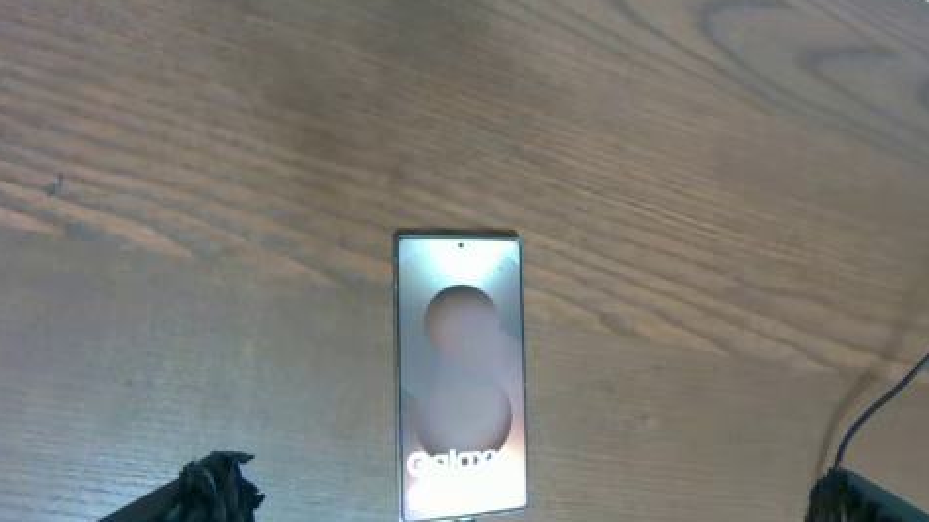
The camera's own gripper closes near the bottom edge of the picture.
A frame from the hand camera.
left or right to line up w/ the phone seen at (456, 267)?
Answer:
Easy: left.
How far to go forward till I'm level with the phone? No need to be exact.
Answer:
The phone: 270 millimeters.
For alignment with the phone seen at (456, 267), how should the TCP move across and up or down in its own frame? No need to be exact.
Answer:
The gripper should go 43 millimeters left and 86 millimeters down.
